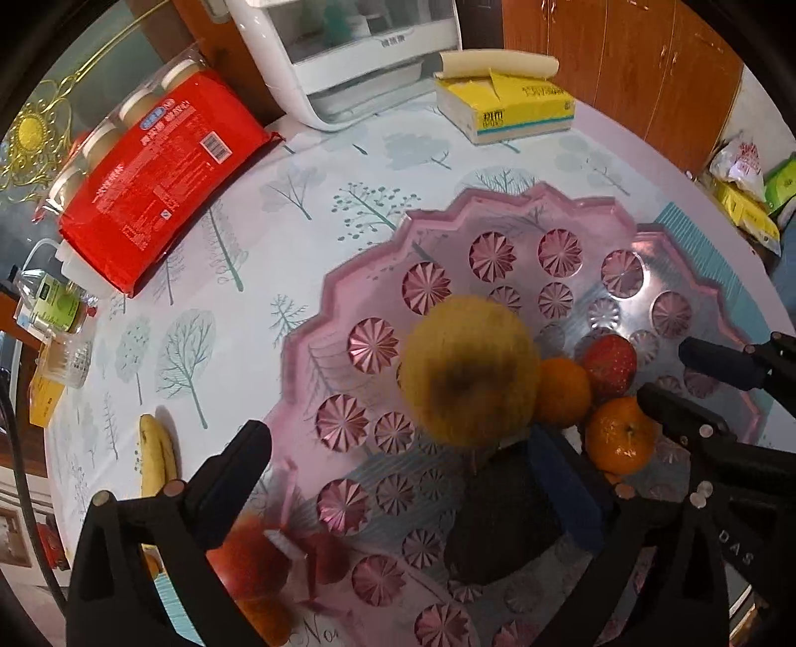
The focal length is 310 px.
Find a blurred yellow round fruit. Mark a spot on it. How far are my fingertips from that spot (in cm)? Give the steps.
Where the fingertips would meet: at (395, 417), depth ~ 13.1 cm
Blurred yellow round fruit: at (470, 371), depth ~ 11.7 cm
Forward = object depth - fingertip depth = 11.7 - 13.1 = -1.4 cm
Right of the fingertips ~ 2.9 cm
Down from the fingertips ~ -2.1 cm
Total distance = sqrt(forward**2 + right**2 + down**2) = sqrt((-1.4)**2 + 2.9**2 + (-2.1)**2) = 3.8 cm
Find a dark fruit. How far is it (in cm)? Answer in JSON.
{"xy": [503, 523], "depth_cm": 10.8}
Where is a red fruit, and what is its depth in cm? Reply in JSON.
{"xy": [610, 366], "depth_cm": 13.5}
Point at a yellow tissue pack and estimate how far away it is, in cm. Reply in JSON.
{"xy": [513, 107], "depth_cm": 22.5}
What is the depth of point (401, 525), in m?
0.138
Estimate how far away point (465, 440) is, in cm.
12.5
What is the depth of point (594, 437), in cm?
13.2
